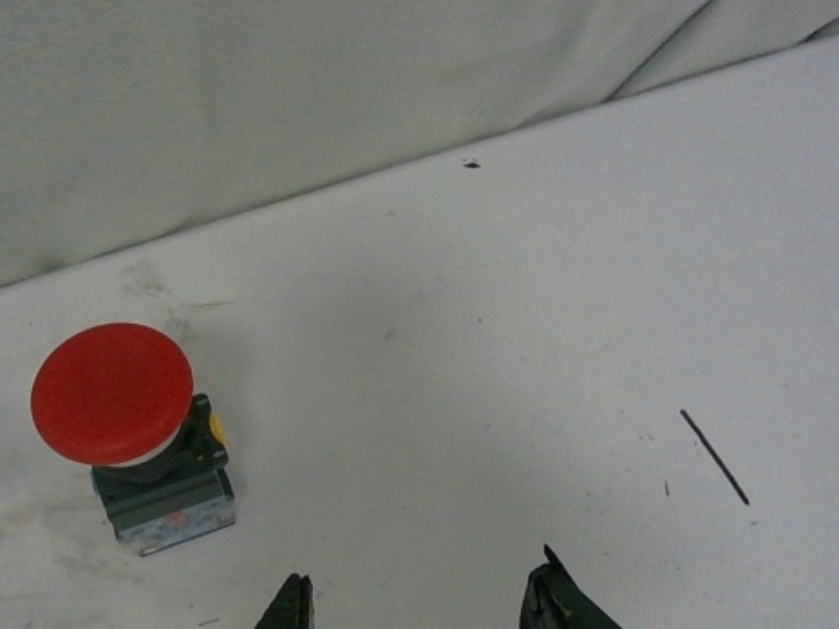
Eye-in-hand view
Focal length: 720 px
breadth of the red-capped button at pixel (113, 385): 1.5 in
